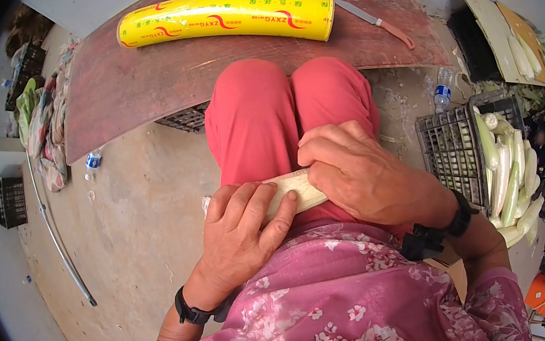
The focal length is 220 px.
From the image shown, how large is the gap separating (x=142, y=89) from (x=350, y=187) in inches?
16.68

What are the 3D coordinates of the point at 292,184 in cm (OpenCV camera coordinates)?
(2.2, 1.6, 23.9)

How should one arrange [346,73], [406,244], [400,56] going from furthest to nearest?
[400,56] → [346,73] → [406,244]

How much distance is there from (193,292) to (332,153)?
0.771 feet

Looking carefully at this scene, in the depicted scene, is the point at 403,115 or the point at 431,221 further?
the point at 403,115

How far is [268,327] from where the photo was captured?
0.17 meters

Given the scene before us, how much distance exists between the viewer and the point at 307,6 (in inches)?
10.09

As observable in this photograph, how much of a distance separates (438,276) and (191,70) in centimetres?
49.0

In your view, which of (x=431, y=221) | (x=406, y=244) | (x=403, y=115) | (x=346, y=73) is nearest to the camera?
(x=431, y=221)

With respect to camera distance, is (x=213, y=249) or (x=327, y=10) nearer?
(x=213, y=249)

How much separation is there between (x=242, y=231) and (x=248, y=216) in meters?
0.02

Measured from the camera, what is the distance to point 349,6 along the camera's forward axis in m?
0.33

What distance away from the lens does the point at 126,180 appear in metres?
0.68

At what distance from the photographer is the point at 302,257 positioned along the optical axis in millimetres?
228

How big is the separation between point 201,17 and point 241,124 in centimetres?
22.2

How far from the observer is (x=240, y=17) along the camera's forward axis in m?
0.28

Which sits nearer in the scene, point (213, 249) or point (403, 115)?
point (213, 249)

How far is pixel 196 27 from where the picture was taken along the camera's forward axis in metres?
0.29

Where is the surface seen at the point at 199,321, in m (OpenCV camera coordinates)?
(-0.108, 0.205, 0.230)

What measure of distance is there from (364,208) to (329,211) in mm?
126

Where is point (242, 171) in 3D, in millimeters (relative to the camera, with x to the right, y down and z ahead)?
(-37, 1, 264)

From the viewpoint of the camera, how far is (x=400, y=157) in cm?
61.1

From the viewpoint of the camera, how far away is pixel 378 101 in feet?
2.02
